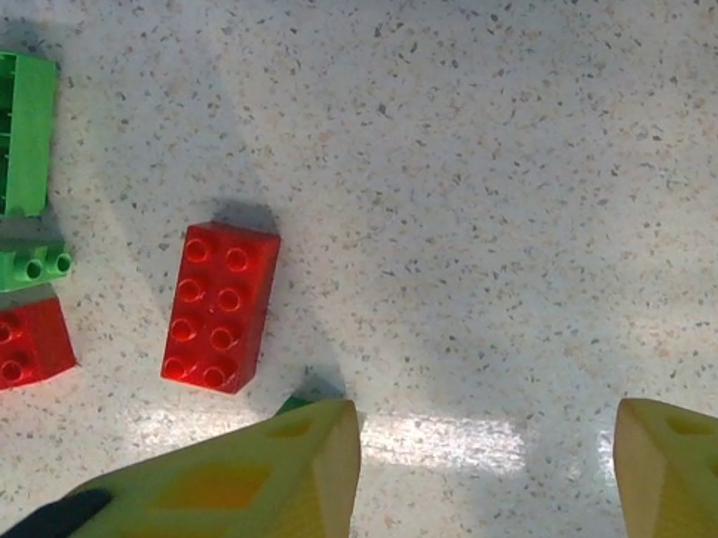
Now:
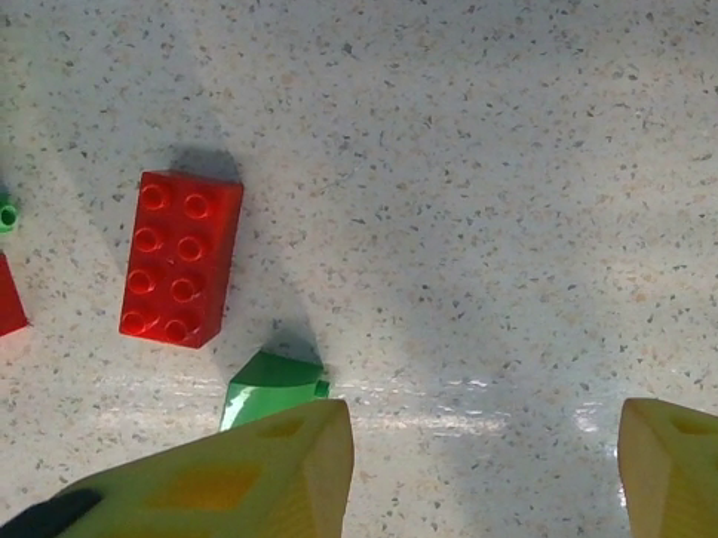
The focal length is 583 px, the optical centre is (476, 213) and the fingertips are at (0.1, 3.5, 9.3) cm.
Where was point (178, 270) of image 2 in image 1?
[218, 319]
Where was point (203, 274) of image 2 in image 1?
[241, 323]
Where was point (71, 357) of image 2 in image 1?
[115, 397]
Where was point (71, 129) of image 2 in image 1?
[124, 182]
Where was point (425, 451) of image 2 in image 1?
[448, 499]
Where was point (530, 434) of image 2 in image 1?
[552, 486]
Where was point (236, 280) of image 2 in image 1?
[271, 327]
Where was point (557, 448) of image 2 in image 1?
[578, 500]
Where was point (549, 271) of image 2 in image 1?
[573, 325]
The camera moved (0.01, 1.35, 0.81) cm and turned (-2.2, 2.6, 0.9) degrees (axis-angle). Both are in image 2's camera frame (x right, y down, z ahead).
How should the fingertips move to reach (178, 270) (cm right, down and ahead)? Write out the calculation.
In image 1: (218, 319)
Lens distortion: small
With the camera's turn undone = (218, 319) rotated by (2.2, -2.6, -0.9) degrees = (189, 302)
Shift in y = 302 - 270 = 32 px
Pixels from centre = 302 - 213 = 89 px
Depth = (focal length × move down - pixels from centre × move ahead) / shift = (583 × 1.35 - 89 × 0.81) / 32 = (787.05 - 72.09) / 32 = 714.96 / 32 = 22.3 cm
Right of the camera = (x - centre x) × depth / focal length = (178 - 476) × 22.3 / 583 = -11.4 cm
Down from the camera = (y - centre y) × depth / focal length = (270 - 213) × 22.3 / 583 = 2.2 cm
Offset = (right, down, depth) - fingertips = (-11.4, 2.2, 22.3) - (0.1, 3.5, 9.3) = (-11.5, -1.3, 13.0) cm
Is that point where the fingertips would close? no
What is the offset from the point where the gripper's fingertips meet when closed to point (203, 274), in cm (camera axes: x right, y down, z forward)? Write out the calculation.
In image 1: (241, 323)
Lens distortion: small
With the camera's turn undone = (241, 323) rotated by (2.2, -2.6, -0.9) degrees = (213, 306)
Shift in y = 306 - 274 = 32 px
Pixels from centre = 306 - 213 = 93 px
Depth = (focal length × move down - pixels from centre × move ahead) / shift = (583 × 1.35 - 93 × 0.81) / 32 = (787.05 - 75.33) / 32 = 711.72 / 32 = 22.2 cm
Right of the camera = (x - centre x) × depth / focal length = (203 - 476) × 22.2 / 583 = -10.4 cm
Down from the camera = (y - centre y) × depth / focal length = (274 - 213) × 22.2 / 583 = 2.3 cm
Offset = (right, down, depth) - fingertips = (-10.4, 2.3, 22.2) - (0.1, 3.5, 9.3) = (-10.5, -1.2, 12.9) cm
Is that point where the fingertips would close? no
